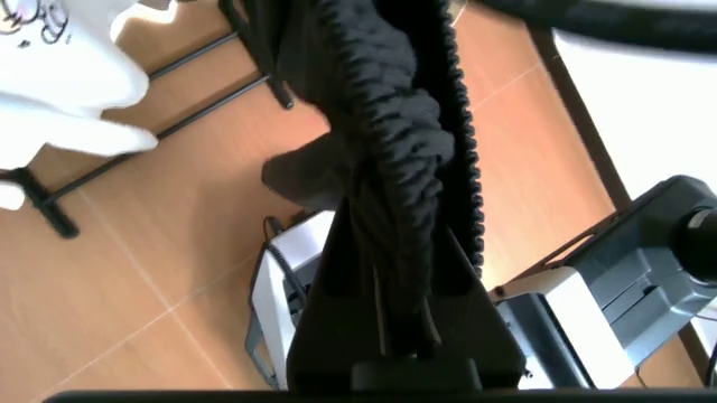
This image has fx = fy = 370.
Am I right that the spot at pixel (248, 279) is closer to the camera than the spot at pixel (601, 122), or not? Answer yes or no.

Yes

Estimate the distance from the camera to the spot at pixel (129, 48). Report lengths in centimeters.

108.2 cm

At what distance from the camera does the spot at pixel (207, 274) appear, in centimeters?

114.3 cm

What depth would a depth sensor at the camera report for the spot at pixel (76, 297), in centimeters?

105.8 cm

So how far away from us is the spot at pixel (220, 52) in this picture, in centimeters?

114.8 cm

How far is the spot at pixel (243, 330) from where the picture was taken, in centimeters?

116.2 cm

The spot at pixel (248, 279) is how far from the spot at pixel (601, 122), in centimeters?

144.9 cm

